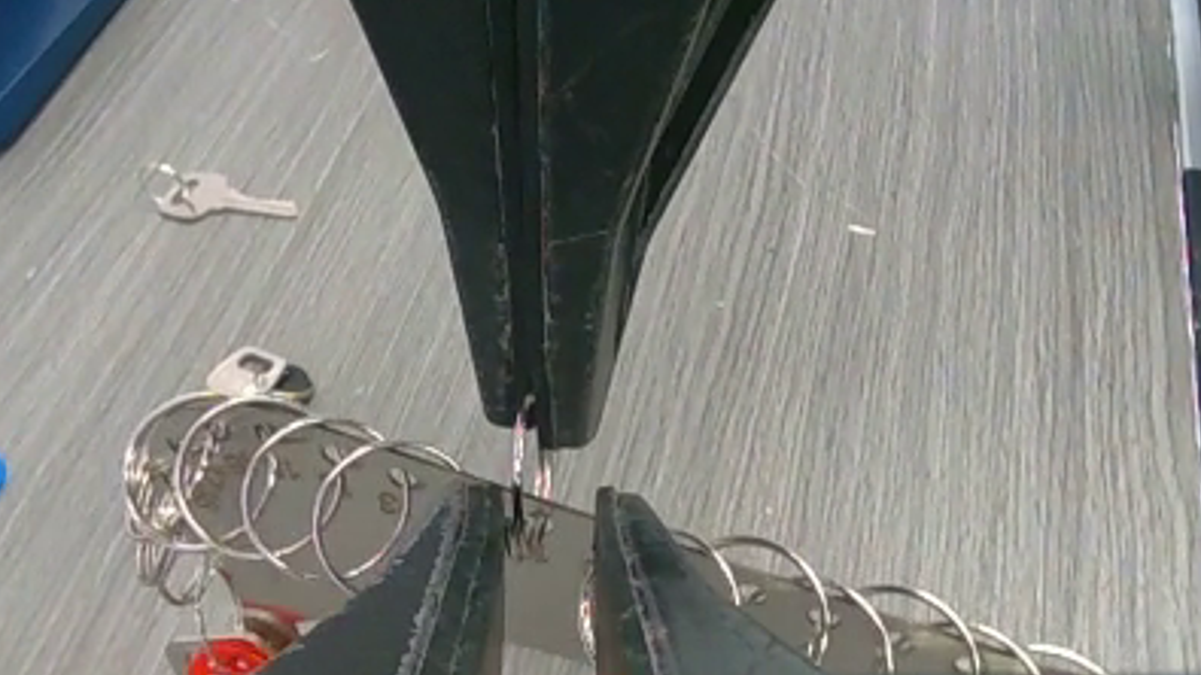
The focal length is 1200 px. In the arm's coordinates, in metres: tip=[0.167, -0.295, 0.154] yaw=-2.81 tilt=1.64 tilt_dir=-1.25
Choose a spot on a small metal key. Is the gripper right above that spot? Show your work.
Small metal key: pixel (196, 196)
Where the gripper would land: (547, 514)
Error right in the image ~ -0.149 m
Error up in the image ~ 0.249 m
Image right, in the arm's axes = (cos(yaw), sin(yaw)) = (cos(-2.81), sin(-2.81)) = (-0.946, -0.326)
Image up, in the arm's axes = (-sin(yaw), cos(yaw)) = (0.326, -0.946)
Move = error right * image right + error up * image up = -0.149 * (-0.946, -0.326) + 0.249 * (0.326, -0.946) = (0.222, -0.187) m
New position = tip + move = (0.167, -0.295) + (0.222, -0.187) = (0.389, -0.482) m
Distance to move = sqrt(0.222**2 + (-0.187)**2) = 0.290 m
Lined up (within 0.02 m)? 0.290 >= 0.02, so no
